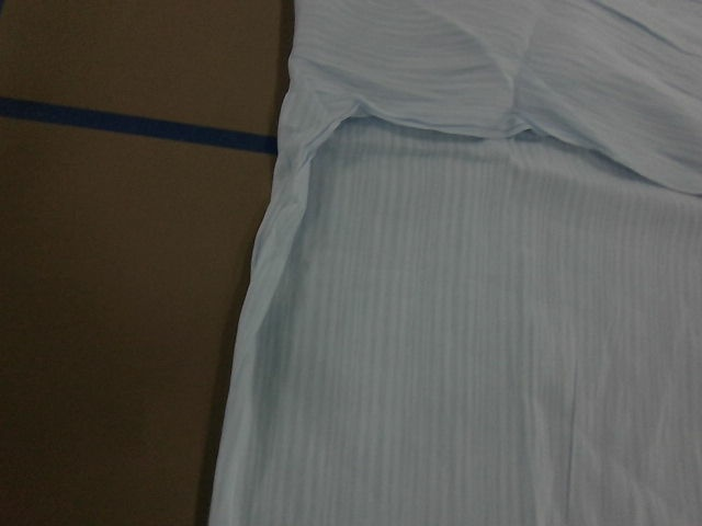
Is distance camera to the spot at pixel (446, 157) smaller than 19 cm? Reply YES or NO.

NO

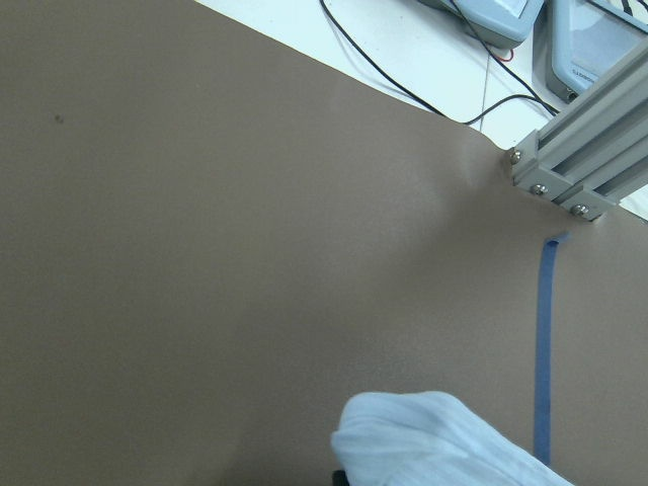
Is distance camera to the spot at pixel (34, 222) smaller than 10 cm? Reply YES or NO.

NO

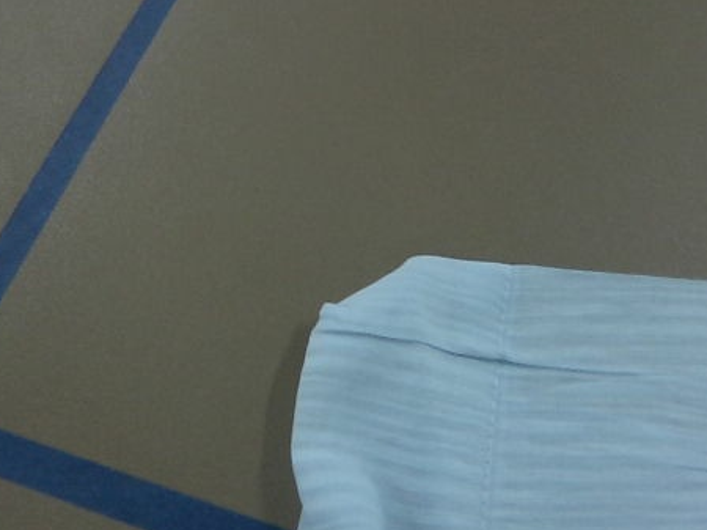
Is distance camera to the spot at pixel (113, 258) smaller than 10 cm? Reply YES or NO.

NO

